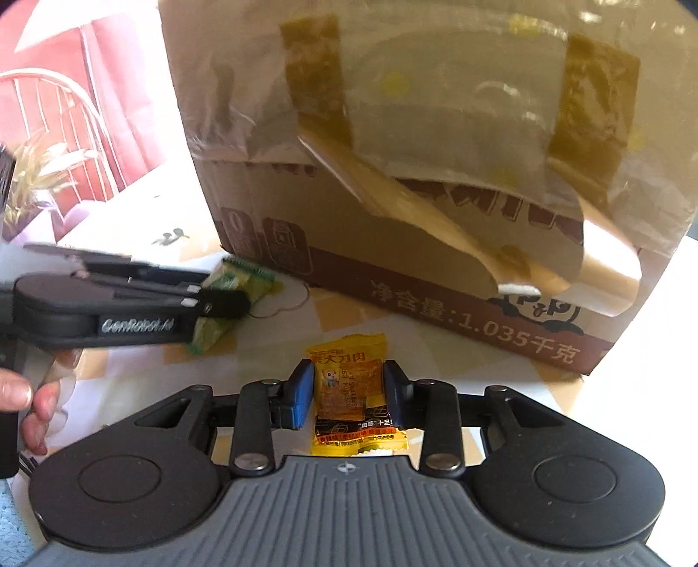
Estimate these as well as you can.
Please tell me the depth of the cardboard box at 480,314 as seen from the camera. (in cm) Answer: 17.0 cm
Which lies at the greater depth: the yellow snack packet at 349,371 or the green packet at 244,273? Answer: The green packet
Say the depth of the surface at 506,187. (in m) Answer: 0.114 m
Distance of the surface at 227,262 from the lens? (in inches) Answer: 9.4 in
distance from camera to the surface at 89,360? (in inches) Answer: 7.7 in
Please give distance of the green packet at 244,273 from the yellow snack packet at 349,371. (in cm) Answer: 12.8 cm
